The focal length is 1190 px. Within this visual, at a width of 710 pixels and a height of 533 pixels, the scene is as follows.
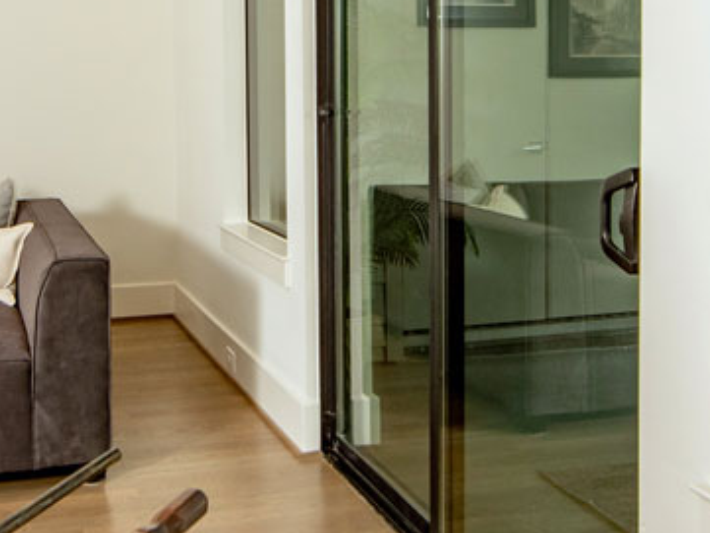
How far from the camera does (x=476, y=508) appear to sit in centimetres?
264

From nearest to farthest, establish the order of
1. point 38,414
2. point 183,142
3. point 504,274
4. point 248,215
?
point 504,274, point 38,414, point 248,215, point 183,142

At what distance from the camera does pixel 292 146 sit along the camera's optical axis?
3605 mm

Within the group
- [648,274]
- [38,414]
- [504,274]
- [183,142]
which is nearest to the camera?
[648,274]

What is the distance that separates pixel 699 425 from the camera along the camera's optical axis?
170 centimetres

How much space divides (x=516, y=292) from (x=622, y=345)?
422mm

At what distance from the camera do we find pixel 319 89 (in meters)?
3.47

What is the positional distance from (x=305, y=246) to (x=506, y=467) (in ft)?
3.97

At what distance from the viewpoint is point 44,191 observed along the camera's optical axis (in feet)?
17.7

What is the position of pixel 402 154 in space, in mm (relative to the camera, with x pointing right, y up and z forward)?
(111, 288, 3036)

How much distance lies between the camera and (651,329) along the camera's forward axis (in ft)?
5.99

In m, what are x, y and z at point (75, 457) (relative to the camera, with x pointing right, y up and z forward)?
(-0.80, -0.54, 3.32)

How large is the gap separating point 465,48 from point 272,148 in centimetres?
160

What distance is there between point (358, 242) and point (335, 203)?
164 millimetres

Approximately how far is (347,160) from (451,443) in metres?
0.98

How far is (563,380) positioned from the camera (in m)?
2.29

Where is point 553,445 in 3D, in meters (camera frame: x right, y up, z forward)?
(0.37, -0.34, 2.32)

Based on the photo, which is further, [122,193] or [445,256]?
[122,193]

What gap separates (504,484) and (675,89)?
107 centimetres

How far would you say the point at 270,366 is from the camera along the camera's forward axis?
3.94m

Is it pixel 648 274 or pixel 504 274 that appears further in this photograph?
pixel 504 274

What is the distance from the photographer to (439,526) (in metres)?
2.79

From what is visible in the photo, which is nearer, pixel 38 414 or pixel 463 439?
pixel 463 439
